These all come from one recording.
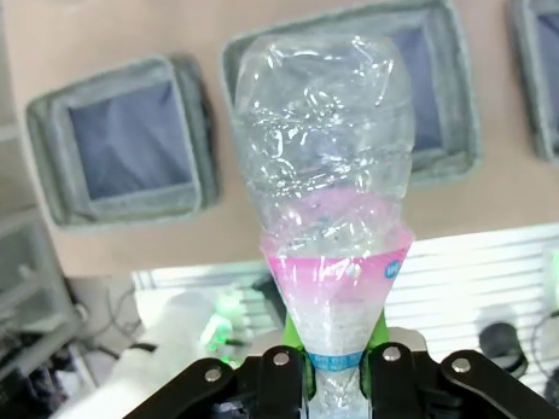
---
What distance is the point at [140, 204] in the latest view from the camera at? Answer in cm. 68.6 cm.
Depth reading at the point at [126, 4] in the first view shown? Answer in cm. 60.2 cm.
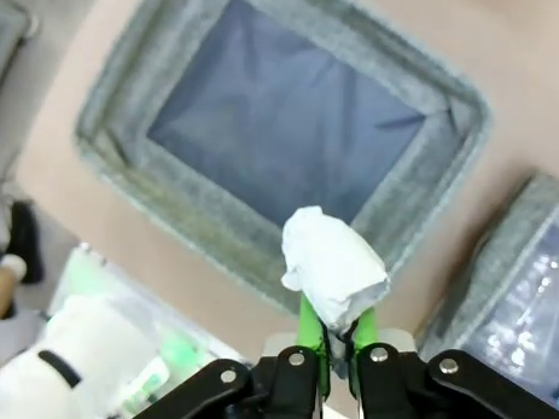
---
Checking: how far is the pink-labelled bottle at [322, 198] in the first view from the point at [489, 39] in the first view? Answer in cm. 51.4 cm.
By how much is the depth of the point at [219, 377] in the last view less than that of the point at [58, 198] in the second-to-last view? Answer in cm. 57.3 cm.
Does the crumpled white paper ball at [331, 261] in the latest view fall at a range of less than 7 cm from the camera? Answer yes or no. No.
